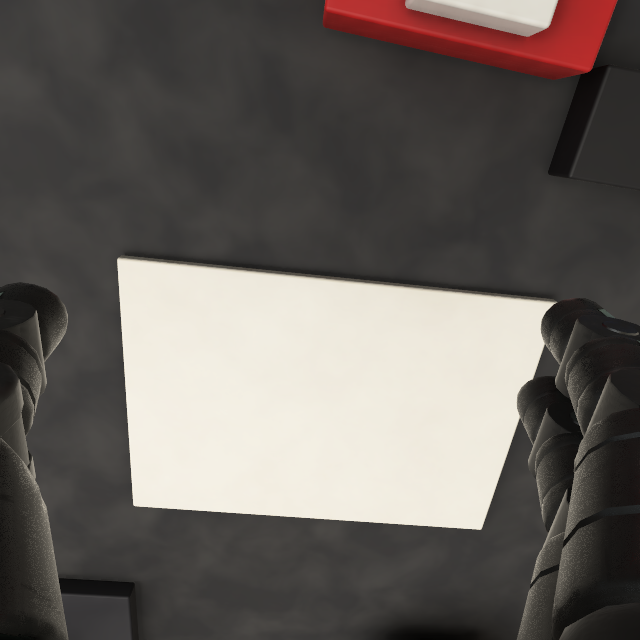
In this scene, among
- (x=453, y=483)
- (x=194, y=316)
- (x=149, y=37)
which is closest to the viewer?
(x=149, y=37)

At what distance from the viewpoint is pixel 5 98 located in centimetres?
24.1

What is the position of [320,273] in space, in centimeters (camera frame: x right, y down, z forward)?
(0.0, -3.0, 28.3)

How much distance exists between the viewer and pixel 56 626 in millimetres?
56

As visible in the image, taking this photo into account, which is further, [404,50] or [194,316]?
[194,316]

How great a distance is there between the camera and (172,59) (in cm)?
23.5

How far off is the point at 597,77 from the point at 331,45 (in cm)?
13.7

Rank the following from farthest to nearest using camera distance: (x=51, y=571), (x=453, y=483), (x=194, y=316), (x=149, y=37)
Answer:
(x=453, y=483)
(x=194, y=316)
(x=149, y=37)
(x=51, y=571)

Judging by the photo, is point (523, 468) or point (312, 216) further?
point (523, 468)

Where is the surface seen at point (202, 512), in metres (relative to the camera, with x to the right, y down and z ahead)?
(-0.095, 0.156, 0.359)

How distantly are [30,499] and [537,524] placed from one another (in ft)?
1.324

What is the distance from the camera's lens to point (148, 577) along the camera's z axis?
15.21 inches

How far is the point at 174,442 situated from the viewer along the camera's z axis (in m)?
0.322

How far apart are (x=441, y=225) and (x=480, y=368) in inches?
4.03

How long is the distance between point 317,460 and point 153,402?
125mm

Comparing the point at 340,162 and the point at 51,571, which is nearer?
the point at 51,571

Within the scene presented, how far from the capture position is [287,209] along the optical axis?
26.7 cm

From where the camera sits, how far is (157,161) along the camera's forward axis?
0.836 feet

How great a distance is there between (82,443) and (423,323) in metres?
0.264

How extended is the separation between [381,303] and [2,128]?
0.239 meters

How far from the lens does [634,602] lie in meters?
0.047

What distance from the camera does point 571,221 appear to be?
27.3 centimetres

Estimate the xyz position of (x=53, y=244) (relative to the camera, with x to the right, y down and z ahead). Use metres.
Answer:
(-0.164, -0.046, 0.272)
